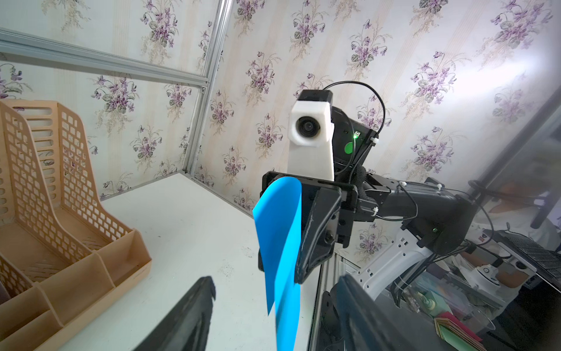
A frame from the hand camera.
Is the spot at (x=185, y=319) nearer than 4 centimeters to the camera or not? Nope.
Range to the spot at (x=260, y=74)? 77.8 centimeters.
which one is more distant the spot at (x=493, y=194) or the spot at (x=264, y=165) The spot at (x=264, y=165) sits farther back.
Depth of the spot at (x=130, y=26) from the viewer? Maybe 51.4 centimeters.
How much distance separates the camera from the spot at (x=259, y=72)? The camera is 77.9 centimeters from the spot at (x=259, y=72).
